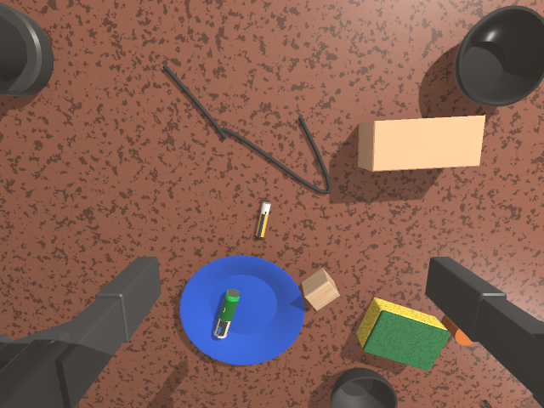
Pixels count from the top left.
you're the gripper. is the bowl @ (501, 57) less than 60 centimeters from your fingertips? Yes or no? Yes
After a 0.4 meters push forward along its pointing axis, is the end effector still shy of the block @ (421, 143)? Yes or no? No
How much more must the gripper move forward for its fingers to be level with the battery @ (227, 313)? About 8.6 inches
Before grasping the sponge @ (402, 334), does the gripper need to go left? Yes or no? No
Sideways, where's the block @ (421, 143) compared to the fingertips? 5.7 inches to the right
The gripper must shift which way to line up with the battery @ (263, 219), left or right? Left
